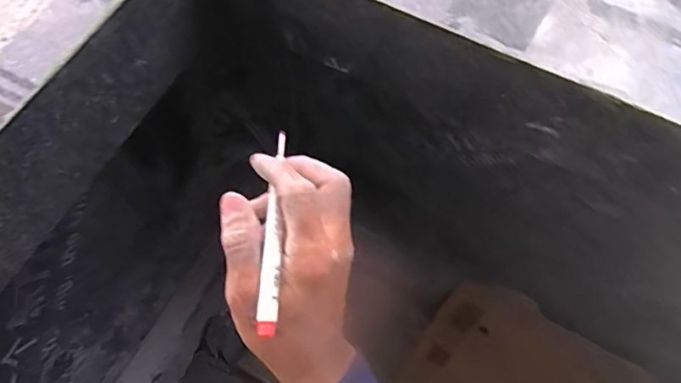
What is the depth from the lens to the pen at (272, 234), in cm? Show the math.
Opposite edges: (285, 131), (265, 337)
Physical size parallel to the image plane ≈ 12.6 cm
Apparent size = √((285 - 265)² + (337 - 131)²) = 207 px
Focal length ≈ 480 px
Depth = focal length × physical size / apparent size = 480 × 12.6 / 207 = 29.2 cm
